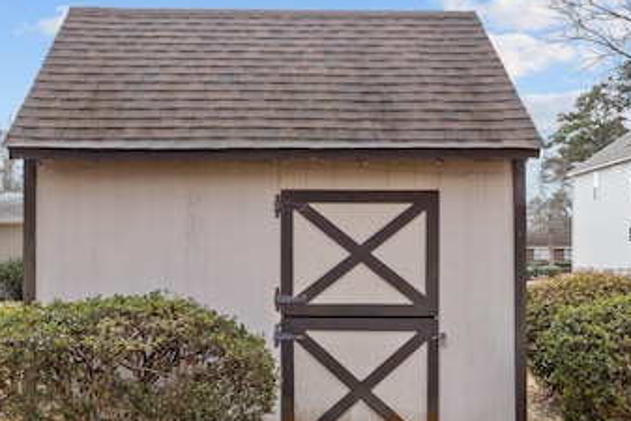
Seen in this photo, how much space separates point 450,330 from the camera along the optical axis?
17.7 feet

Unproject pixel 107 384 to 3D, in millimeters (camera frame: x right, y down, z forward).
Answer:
(-1163, 974, 3946)

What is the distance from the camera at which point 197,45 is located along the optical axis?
6515 mm

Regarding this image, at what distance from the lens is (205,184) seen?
539 centimetres

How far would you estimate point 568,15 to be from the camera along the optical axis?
57.5ft

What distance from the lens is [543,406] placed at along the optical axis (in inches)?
313

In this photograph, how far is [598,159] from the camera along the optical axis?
29.7 meters

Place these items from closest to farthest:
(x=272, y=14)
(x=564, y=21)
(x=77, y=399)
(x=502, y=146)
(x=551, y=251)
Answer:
(x=77, y=399) → (x=502, y=146) → (x=272, y=14) → (x=564, y=21) → (x=551, y=251)

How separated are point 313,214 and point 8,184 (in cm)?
3614

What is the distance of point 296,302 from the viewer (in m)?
5.35

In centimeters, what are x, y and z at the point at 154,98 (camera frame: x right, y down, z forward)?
(-128, -88, 573)

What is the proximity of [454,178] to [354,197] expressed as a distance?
0.76 metres

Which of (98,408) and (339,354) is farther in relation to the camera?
(339,354)

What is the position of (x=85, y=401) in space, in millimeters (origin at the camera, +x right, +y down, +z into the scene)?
(-1295, 1074, 3955)

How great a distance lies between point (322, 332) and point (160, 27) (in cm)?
333

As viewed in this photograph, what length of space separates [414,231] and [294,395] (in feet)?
5.00

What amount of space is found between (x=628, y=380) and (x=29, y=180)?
4.32 meters

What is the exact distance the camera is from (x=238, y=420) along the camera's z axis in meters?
4.22

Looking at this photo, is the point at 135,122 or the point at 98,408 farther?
the point at 135,122

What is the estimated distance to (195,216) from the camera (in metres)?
5.36

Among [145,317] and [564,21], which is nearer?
[145,317]

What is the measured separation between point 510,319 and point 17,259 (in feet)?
63.8

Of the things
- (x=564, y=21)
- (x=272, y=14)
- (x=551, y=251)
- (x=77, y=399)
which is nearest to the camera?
(x=77, y=399)
